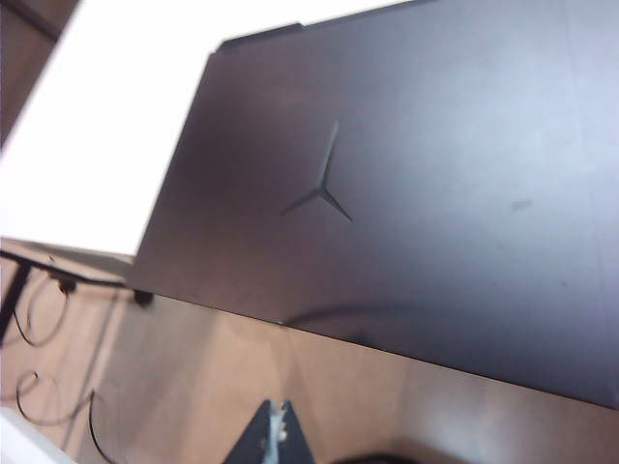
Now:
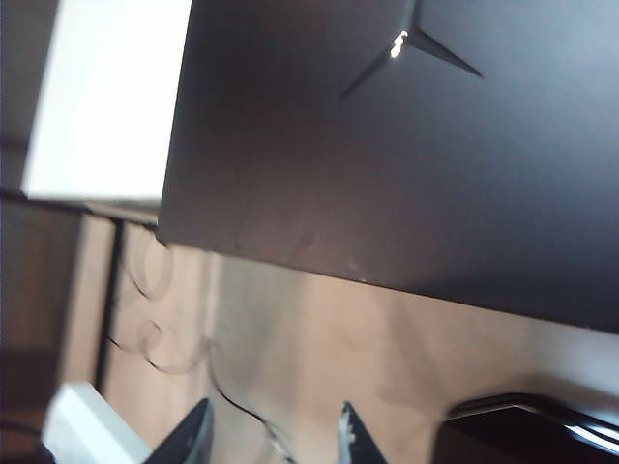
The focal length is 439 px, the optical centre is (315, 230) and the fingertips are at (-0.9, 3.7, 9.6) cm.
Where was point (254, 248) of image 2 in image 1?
[207, 298]
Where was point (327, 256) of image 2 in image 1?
[258, 307]
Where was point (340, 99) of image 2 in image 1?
[279, 215]
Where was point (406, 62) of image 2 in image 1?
[317, 205]
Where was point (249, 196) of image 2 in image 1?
[210, 263]
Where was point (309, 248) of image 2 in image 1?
[246, 301]
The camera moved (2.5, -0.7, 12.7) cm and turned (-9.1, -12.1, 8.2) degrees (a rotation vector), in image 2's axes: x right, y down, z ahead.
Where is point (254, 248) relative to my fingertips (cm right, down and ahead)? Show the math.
Match in image 1: (207, 298)
Lens distortion: small
Without the rotation = (207, 298) rotated by (9.1, 12.1, -8.2) degrees = (308, 234)
Disparity in x = 308 - 254 = 54 px
Pixels from centre = 308 - 315 = -7 px
Depth = (focal length * move right - pixels from centre * move ahead) / disparity = (439 * 2.5 - (-7) * 12.7) / 54 = (1097.5 - (-88.9)) / 54 = 1186.4 / 54 = 22.0 cm
Right of the camera = (x - centre x) * depth / focal length = (254 - 315) * 22.0 / 439 = -3.1 cm
Down from the camera = (y - centre y) * depth / focal length = (248 - 230) * 22.0 / 439 = 0.9 cm
From the fingertips = (right, down, depth) - fingertips = (-3.1, 0.9, 22.0) - (-0.9, 3.7, 9.6) = (-2.2, -2.8, 12.4) cm
Between the fingers? no
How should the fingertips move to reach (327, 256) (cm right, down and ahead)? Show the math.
Match in image 1: (258, 307)
Lens distortion: small
Without the rotation = (258, 307) rotated by (9.1, 12.1, -8.2) degrees = (358, 237)
Disparity in x = 358 - 327 = 31 px
Pixels from centre = 358 - 315 = 43 px
Depth = (focal length * move right - pixels from centre * move ahead) / disparity = (439 * 2.5 - 43 * 12.7) / 31 = (1097.5 - 546.1) / 31 = 551.4 / 31 = 17.8 cm
Right of the camera = (x - centre x) * depth / focal length = (327 - 315) * 17.8 / 439 = 0.5 cm
Down from the camera = (y - centre y) * depth / focal length = (256 - 230) * 17.8 / 439 = 1.1 cm
From the fingertips = (right, down, depth) - fingertips = (0.5, 1.1, 17.8) - (-0.9, 3.7, 9.6) = (1.4, -2.6, 8.2) cm
Between the fingers? no
